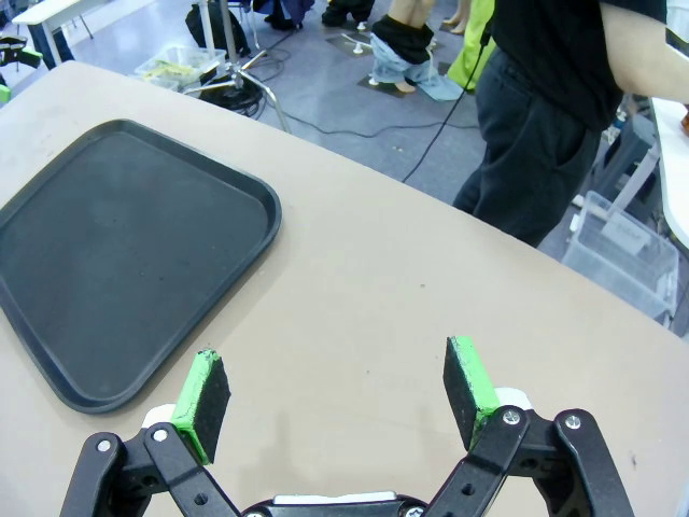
What's the distance to the spot at pixel (410,44) from the camera position? No need to be exact.
about 162 centimetres

What's the distance to the spot at pixel (257,137) from the camera position? No need to be exact.
about 44 centimetres

What's the distance to the spot at pixel (181,307) from the camera position? No need to be exact.
about 29 centimetres

What's the distance to the spot at pixel (126,390) from the camera position? No need to be exact.
about 25 centimetres

What's the distance to the spot at pixel (624,227) from the camera position? No need to be exact.
about 166 centimetres

